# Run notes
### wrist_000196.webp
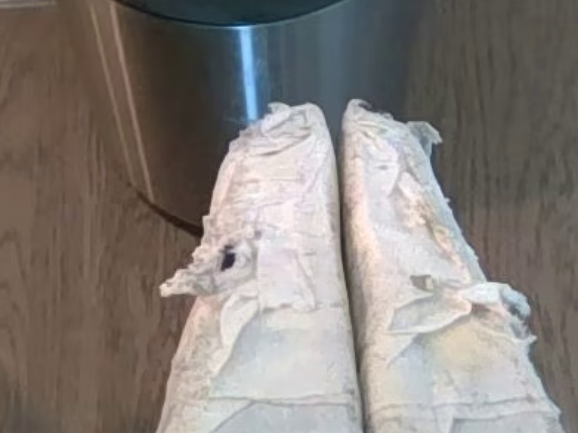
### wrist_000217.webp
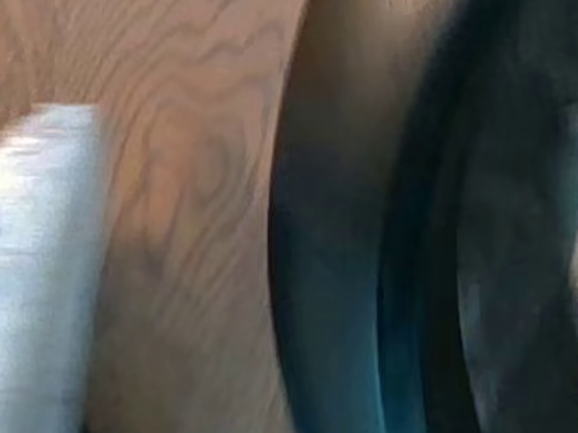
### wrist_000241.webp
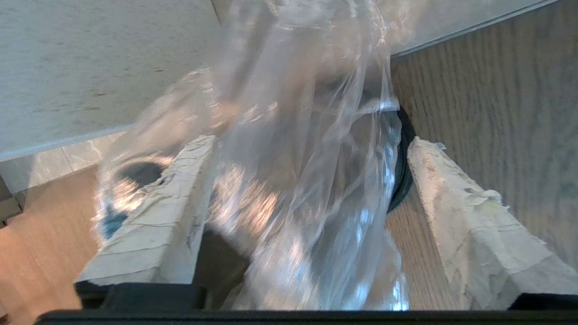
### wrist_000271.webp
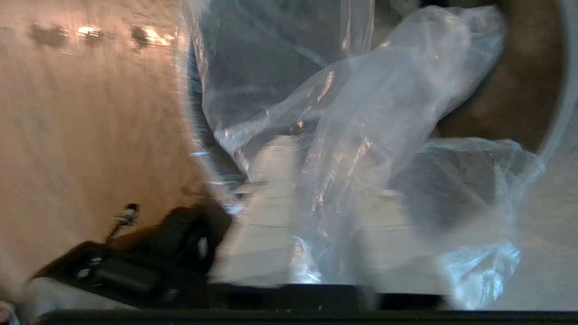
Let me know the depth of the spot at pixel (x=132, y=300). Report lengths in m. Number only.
0.427
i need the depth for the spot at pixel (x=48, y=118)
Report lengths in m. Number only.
0.619
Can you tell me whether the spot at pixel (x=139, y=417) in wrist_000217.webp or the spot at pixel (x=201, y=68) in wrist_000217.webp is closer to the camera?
spot at pixel (x=201, y=68) in wrist_000217.webp
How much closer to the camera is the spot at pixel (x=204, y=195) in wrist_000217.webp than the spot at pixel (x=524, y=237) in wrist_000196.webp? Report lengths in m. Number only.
0.231
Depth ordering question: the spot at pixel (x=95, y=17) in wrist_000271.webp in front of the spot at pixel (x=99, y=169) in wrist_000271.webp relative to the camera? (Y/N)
Y
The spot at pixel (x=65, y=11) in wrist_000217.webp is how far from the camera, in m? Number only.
0.491
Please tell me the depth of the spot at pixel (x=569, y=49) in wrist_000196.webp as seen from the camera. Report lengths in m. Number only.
0.790
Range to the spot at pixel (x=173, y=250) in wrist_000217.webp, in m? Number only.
0.523
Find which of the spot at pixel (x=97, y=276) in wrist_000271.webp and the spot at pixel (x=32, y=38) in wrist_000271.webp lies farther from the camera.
spot at pixel (x=32, y=38) in wrist_000271.webp
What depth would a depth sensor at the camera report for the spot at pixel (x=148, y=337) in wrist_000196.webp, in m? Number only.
0.701
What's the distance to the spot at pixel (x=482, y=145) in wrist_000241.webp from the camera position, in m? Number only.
0.360
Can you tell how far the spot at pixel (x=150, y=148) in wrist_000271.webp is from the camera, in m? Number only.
0.586
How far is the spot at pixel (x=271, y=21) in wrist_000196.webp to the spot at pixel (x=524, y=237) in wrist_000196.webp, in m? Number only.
0.345
